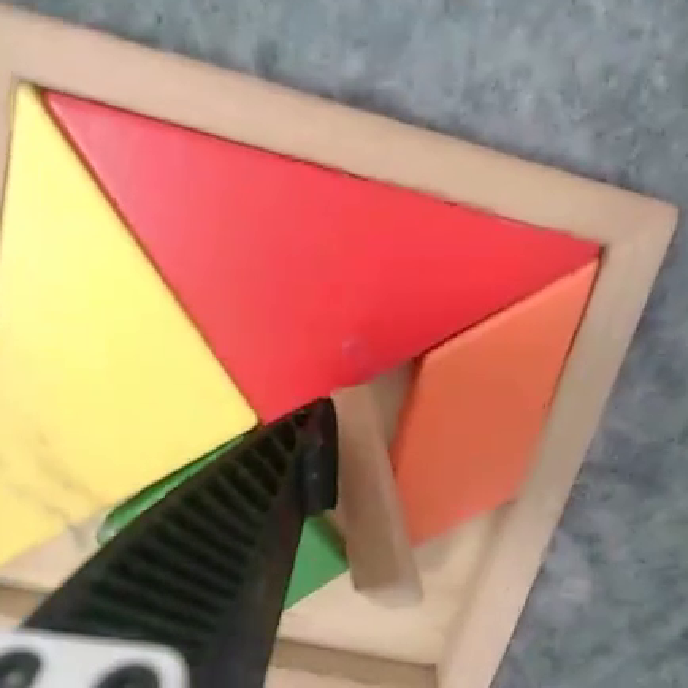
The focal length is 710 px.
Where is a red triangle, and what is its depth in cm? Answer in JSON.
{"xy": [316, 276], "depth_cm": 12.5}
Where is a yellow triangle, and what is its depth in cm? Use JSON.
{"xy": [105, 393], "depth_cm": 12.9}
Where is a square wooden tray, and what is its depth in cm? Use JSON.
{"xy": [447, 641], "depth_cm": 15.7}
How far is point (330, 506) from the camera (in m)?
0.12
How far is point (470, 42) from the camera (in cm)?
12.5
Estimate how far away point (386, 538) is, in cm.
13.1
